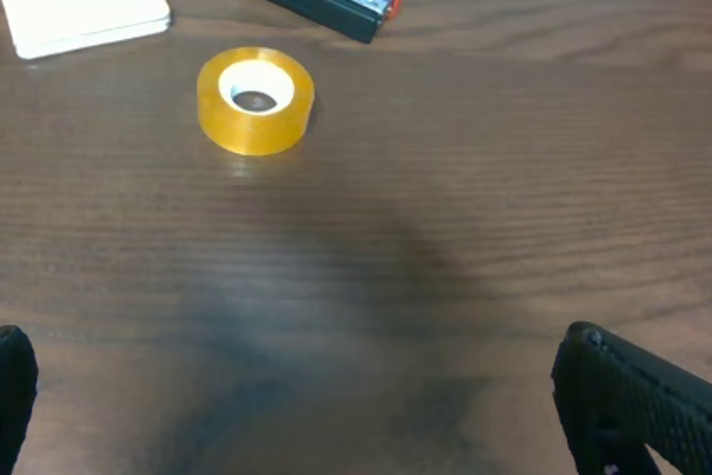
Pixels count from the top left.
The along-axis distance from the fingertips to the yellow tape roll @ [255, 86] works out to 19.1 centimetres.
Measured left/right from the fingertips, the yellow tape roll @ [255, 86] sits 1.7 centimetres to the left.
